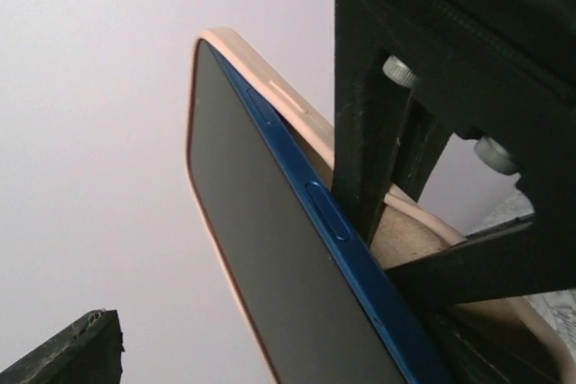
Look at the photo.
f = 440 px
**Question:** How far are the gripper fingertips from the phone @ x=349, y=351?
**Answer:** about 0.021 meters

